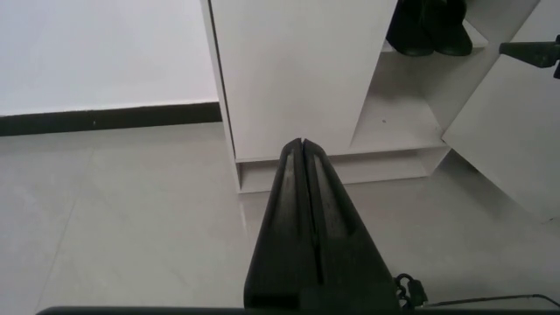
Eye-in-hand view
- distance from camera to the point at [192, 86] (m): 0.72
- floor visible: Yes
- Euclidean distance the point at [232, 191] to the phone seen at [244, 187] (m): No phone in this image
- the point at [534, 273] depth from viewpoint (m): 0.61
